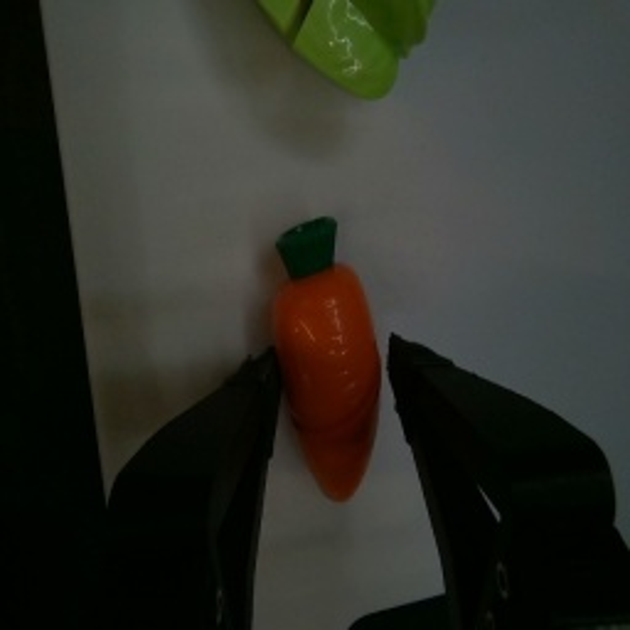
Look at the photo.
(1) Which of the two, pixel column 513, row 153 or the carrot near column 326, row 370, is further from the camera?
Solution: pixel column 513, row 153
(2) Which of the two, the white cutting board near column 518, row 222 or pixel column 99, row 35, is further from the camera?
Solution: the white cutting board near column 518, row 222
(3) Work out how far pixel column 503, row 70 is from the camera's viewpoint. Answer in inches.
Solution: 6.1 inches
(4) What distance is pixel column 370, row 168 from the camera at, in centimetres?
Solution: 15.1 centimetres
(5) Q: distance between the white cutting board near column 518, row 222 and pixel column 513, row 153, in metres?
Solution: 0.022 metres
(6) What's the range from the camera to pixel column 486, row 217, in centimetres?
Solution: 16.4 centimetres
